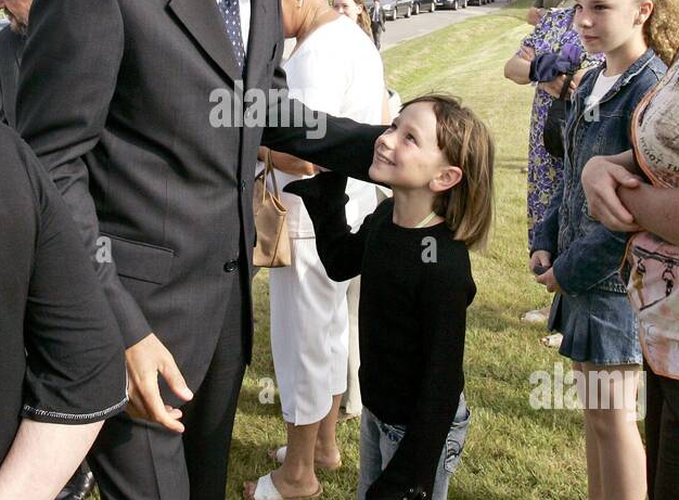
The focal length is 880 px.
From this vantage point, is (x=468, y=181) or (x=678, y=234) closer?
(x=678, y=234)

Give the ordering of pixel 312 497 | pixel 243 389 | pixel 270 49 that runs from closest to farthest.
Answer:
pixel 270 49 < pixel 312 497 < pixel 243 389

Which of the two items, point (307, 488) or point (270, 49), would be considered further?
point (307, 488)

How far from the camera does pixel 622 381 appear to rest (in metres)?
3.21

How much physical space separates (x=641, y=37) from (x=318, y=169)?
1.37 metres

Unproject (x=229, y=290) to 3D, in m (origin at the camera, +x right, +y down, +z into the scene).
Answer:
(-0.30, 0.11, 2.41)

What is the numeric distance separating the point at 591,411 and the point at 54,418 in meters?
2.22

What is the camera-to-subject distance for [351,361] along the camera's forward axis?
4.38m

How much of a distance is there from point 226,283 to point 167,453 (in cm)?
46

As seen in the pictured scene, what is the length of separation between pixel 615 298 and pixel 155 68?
6.30 ft

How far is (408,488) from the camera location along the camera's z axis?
2.38 m

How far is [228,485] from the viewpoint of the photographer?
3.88 metres

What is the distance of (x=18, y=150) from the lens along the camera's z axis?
1.39 metres

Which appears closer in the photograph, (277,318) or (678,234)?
(678,234)

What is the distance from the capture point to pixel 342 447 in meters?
4.26

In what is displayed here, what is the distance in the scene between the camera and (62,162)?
1.96 metres

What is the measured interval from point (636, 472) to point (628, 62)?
145cm

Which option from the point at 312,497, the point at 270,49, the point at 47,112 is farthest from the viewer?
the point at 312,497

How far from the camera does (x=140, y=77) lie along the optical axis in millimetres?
2054

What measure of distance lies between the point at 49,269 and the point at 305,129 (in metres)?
1.38

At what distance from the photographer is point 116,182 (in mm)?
2121

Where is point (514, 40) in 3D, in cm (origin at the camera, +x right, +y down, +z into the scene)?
(546, -656, 2753)

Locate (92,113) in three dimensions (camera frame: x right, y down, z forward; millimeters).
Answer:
(-571, -315, 1979)
